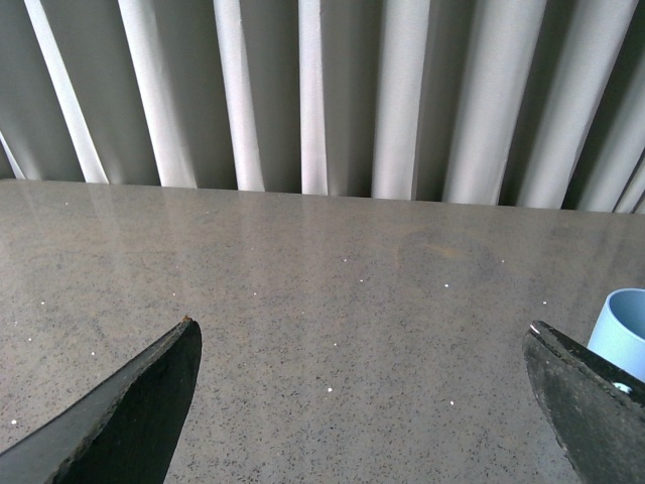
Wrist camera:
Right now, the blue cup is 12.2 inches from the gripper tips.
